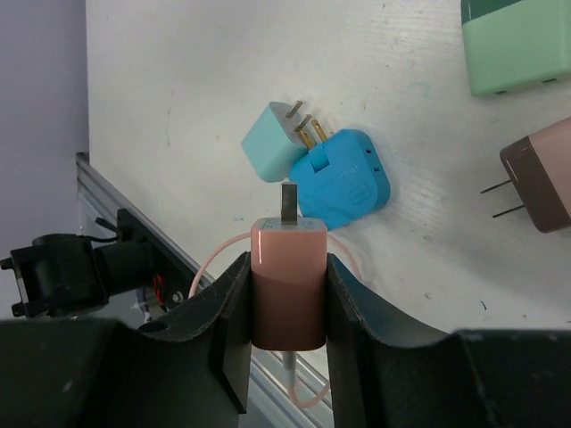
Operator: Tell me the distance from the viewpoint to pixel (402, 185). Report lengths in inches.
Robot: about 8.4 inches
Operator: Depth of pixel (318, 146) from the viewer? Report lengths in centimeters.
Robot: about 23.4 centimeters
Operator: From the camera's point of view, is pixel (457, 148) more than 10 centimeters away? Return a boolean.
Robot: true
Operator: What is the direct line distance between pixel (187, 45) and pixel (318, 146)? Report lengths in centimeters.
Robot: about 20.4 centimeters
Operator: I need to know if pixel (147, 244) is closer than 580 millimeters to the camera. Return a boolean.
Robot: true
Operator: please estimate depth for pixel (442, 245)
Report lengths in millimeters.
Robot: about 202 millimeters
